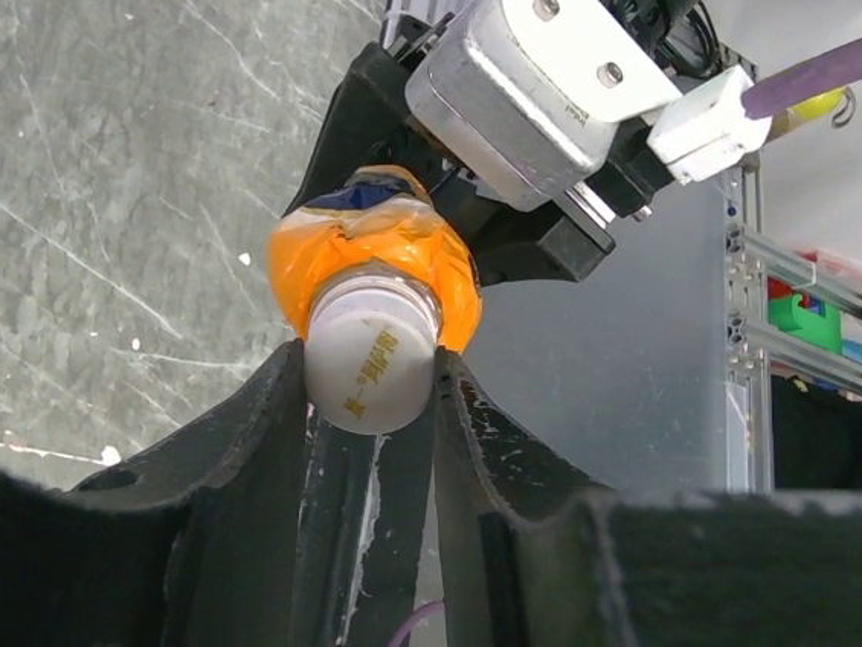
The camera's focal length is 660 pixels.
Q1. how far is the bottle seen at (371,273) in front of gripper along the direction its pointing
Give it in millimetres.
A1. 16 millimetres.

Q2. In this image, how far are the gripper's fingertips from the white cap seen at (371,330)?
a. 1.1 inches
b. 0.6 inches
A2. b.

